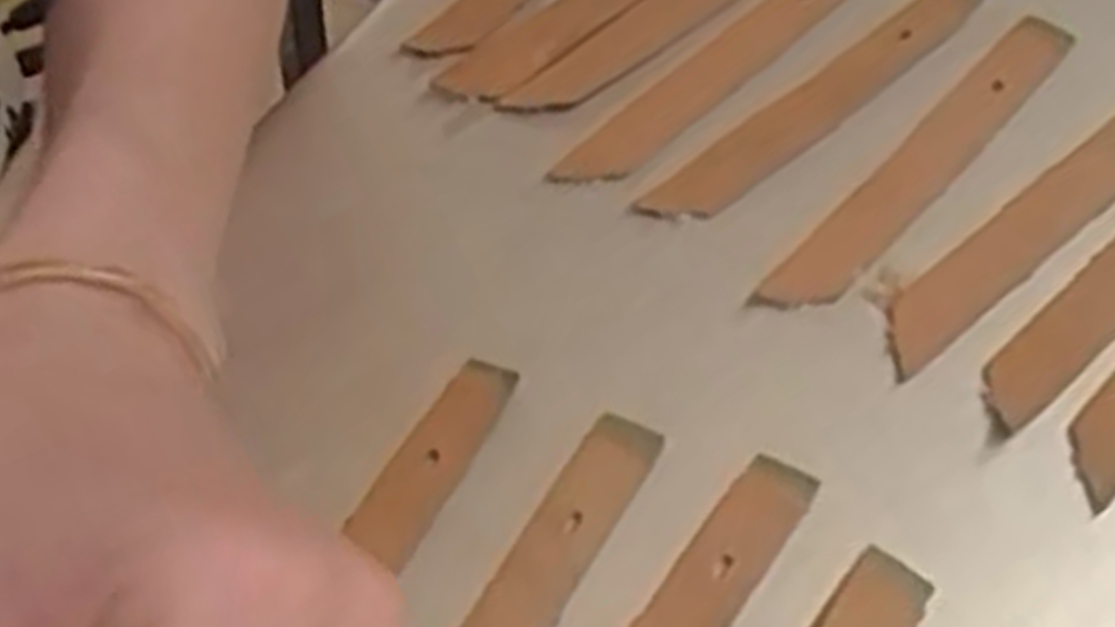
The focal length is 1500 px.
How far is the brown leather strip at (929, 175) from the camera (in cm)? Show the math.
Endpoints: (1057, 29), (784, 306)
Real size ≈ 10.2 cm
Size in the image = √((1057 - 784)² + (306 - 29)²) = 389 px
Depth = focal length × real size / size in the image = 1500 × 10.2 / 389 = 39.3 cm
